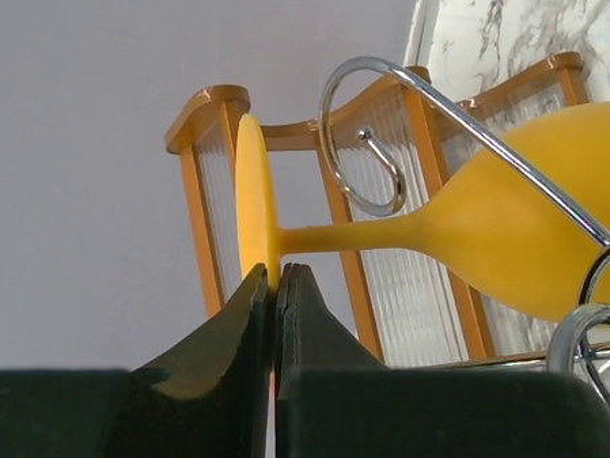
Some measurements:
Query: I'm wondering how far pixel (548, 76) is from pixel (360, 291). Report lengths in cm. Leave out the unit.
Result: 24.1
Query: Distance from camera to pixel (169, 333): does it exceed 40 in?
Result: No
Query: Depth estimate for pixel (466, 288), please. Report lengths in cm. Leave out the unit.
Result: 36.4
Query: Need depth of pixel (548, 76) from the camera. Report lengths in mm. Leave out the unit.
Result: 439
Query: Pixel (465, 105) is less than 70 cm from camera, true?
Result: Yes
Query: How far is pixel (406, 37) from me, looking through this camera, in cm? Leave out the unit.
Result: 60.9
